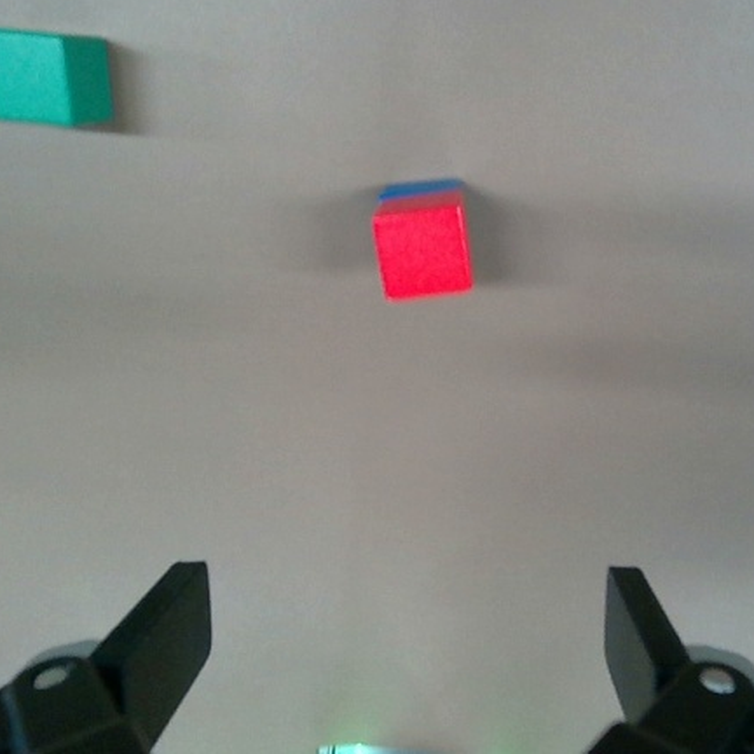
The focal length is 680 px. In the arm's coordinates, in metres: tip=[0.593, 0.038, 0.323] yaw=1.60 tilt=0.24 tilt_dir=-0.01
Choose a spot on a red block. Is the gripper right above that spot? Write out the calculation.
Red block: at (418, 229)
Where the gripper would land: (443, 261)
Offset right in the image ≈ -0.011 m
Offset up in the image ≈ 0.040 m
Image right, in the arm's axes = (cos(yaw), sin(yaw)) = (cos(1.60), sin(1.60)) = (-0.029, 1.000)
Image up, in the arm's axes = (-sin(yaw), cos(yaw)) = (-1.000, -0.029)
Move = offset right * image right + offset up * image up = -0.011 * (-0.029, 1.000) + 0.040 * (-1.000, -0.029) = (-0.040, -0.012) m
Goal = tip + move = (0.593, 0.038) + (-0.040, -0.012) = (0.553, 0.026) m
Length of the move = sqrt((-0.040)^2 + (-0.012)^2) = 0.042 m
Lined up (within 0.02 m)? 0.042 >= 0.02, so no
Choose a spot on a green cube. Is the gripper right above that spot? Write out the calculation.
Green cube: at (42, 77)
Where the gripper would land: (443, 261)
Offset right in the image ≈ -0.224 m
Offset up in the image ≈ 0.123 m
Image right, in the arm's axes = (cos(yaw), sin(yaw)) = (cos(1.60), sin(1.60)) = (-0.029, 1.000)
Image up, in the arm's axes = (-sin(yaw), cos(yaw)) = (-1.000, -0.029)
Move = offset right * image right + offset up * image up = -0.224 * (-0.029, 1.000) + 0.123 * (-1.000, -0.029) = (-0.117, -0.228) m
Goal = tip + move = (0.593, 0.038) + (-0.117, -0.228) = (0.476, -0.190) m
Length of the move = sqrt((-0.117)^2 + (-0.228)^2) = 0.256 m
Lined up (within 0.02 m)? 0.256 >= 0.02, so no
